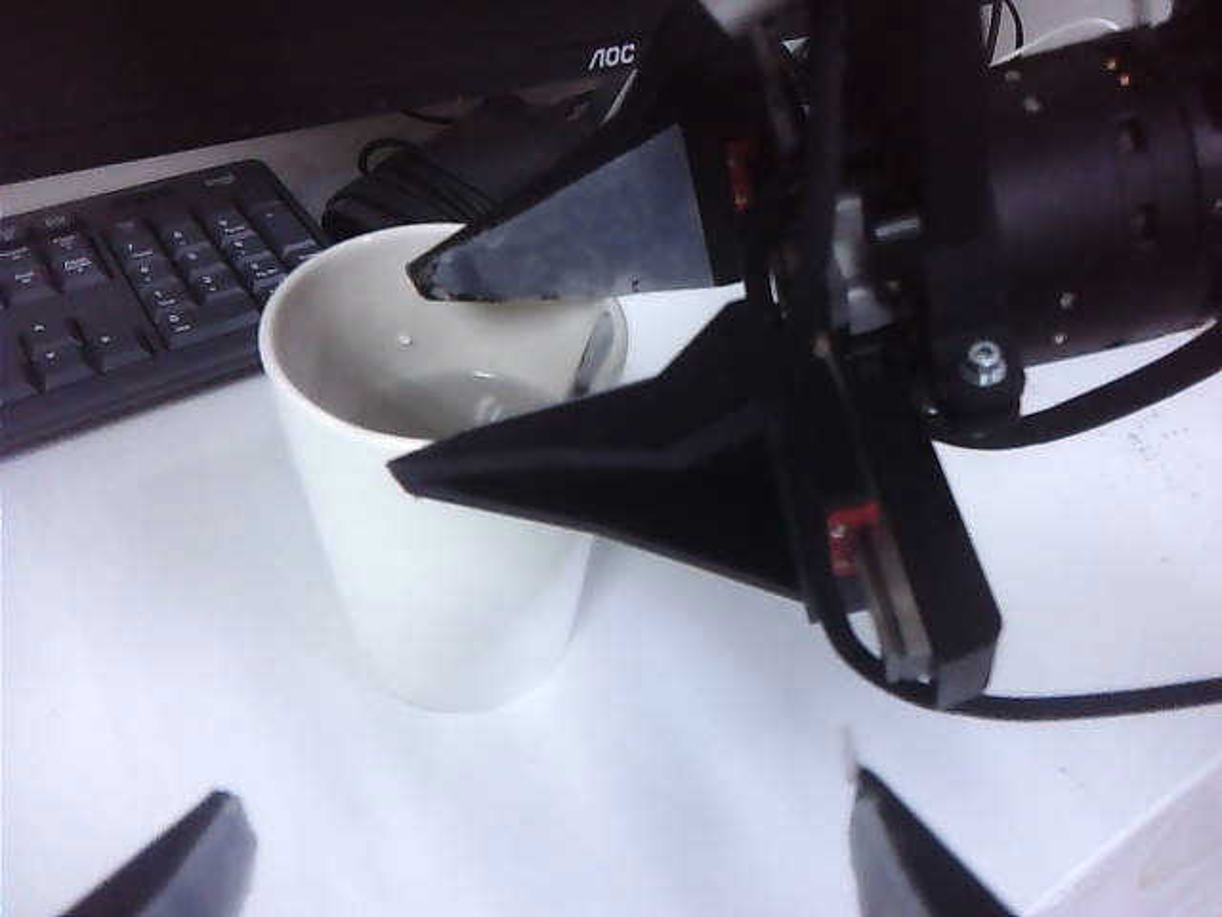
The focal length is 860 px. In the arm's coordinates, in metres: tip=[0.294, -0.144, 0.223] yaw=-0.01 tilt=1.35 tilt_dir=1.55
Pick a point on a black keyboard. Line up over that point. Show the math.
Black keyboard: at (138, 287)
Where the gripper would land: below the image
Error right in the image ≈ -0.175 m
Error up in the image ≈ 0.246 m
Image right, in the arm's axes = (cos(yaw), sin(yaw)) = (cos(-0.01), sin(-0.01)) = (1.000, -0.010)
Image up, in the arm's axes = (-sin(yaw), cos(yaw)) = (0.010, 1.000)
Move = error right · image right + error up · image up = -0.175 · (1.000, -0.010) + 0.246 · (0.010, 1.000) = (-0.173, 0.248) m
New position = tip + move = (0.294, -0.144) + (-0.173, 0.248) = (0.121, 0.104) m
Distance to move = √((-0.173)² + 0.248²) = 0.302 m
Lined up before the move (within 0.02 m)? 0.302 ≥ 0.02, so no
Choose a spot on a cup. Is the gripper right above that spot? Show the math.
Cup: at (461, 597)
Where the gripper would land: below the image
Error right in the image ≈ -0.027 m
Error up in the image ≈ 0.091 m
Image right, in the arm's axes = (cos(yaw), sin(yaw)) = (cos(-0.01), sin(-0.01)) = (1.000, -0.010)
Image up, in the arm's axes = (-sin(yaw), cos(yaw)) = (0.010, 1.000)
Move = error right · image right + error up · image up = -0.027 · (1.000, -0.010) + 0.091 · (0.010, 1.000) = (-0.026, 0.091) m
New position = tip + move = (0.294, -0.144) + (-0.026, 0.091) = (0.268, -0.053) m
Distance to move = √((-0.026)² + 0.091²) = 0.095 m
Lined up (within 0.02 m)? 0.095 ≥ 0.02, so no
